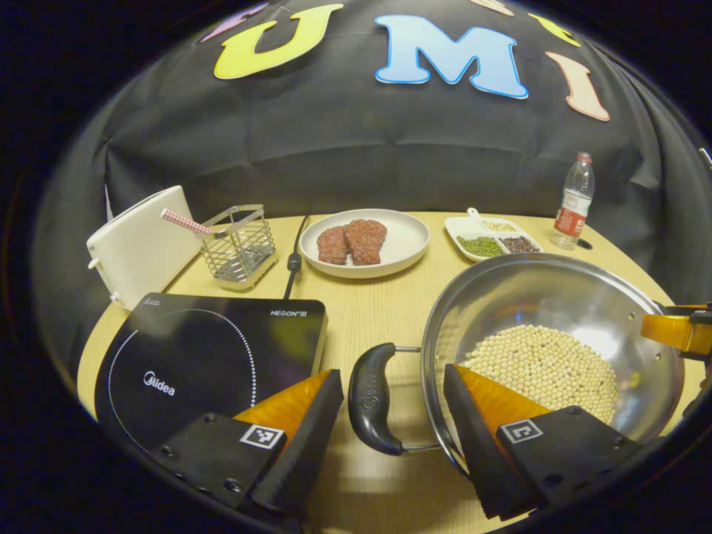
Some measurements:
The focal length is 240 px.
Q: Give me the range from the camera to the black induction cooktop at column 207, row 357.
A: 16 cm
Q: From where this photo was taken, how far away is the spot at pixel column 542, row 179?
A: 42 cm
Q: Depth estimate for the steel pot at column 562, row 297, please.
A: 19 cm
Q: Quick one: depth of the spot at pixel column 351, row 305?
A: 29 cm
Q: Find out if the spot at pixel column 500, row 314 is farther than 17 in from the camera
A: No
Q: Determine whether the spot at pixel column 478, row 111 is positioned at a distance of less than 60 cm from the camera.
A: Yes
